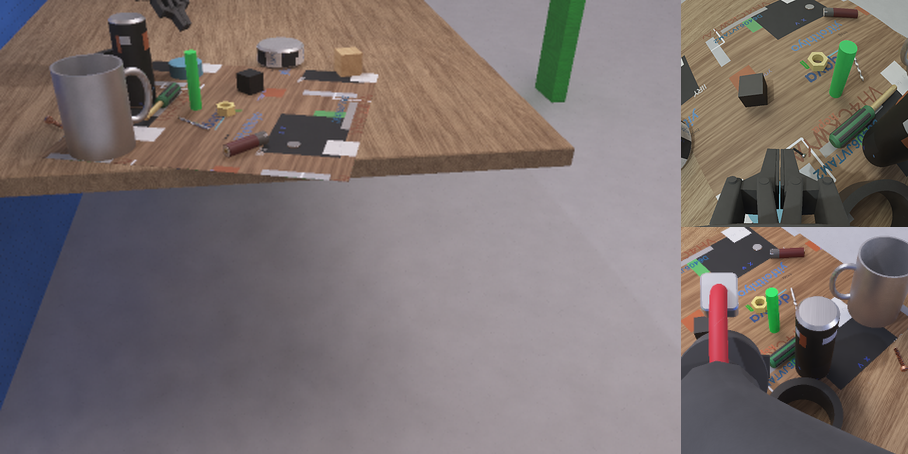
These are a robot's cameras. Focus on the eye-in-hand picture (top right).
The distance between the lens and the bolt at x=799, y=152 is 0.201 m.
Comparing how far the nut at x=818, y=57 and the screwdriver at x=858, y=121 are from the camera, the farther is the nut.
A string stretched from the screwdriver at x=858, y=121 to the bolt at x=799, y=152 would measure 0.077 m.
Measured from the camera, the block at x=753, y=90 is 0.206 m away.
